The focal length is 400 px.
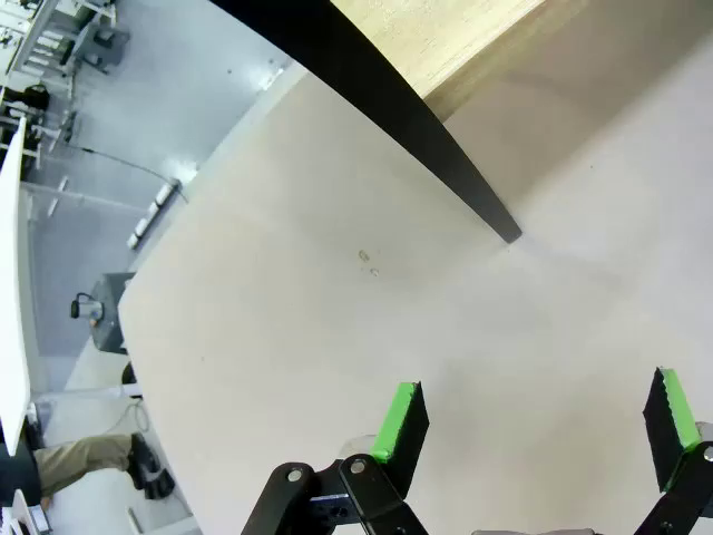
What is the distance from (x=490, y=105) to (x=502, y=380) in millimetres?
203

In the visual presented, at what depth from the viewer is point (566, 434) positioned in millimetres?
237

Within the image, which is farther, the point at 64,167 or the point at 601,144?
the point at 64,167

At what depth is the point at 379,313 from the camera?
0.969 ft

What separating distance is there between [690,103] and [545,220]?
0.542 feet

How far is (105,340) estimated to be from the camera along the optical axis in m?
1.156

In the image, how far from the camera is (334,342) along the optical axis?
0.305 meters

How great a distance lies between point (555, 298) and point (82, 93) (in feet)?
10.068

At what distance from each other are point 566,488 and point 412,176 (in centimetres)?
25.5

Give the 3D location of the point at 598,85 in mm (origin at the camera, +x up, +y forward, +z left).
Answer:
(155, 244, -179)

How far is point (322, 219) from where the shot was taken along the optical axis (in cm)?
32.0

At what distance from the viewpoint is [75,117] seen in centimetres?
205.0

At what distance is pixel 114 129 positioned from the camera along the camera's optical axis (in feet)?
5.979

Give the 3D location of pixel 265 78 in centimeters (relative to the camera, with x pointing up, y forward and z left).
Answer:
(83.7, 142.7, 39.5)

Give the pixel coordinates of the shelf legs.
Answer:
(446, 155)

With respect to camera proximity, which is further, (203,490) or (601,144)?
(203,490)

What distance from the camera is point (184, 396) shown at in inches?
13.98

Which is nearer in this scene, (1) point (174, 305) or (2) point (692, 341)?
(2) point (692, 341)
